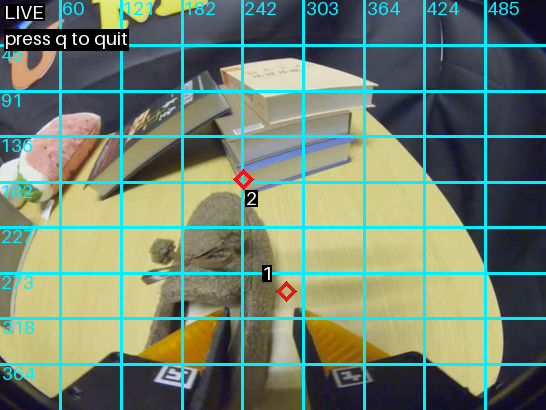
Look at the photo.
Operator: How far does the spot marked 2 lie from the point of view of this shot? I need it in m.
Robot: Approx. 0.268m
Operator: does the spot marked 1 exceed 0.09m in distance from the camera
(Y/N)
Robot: Y
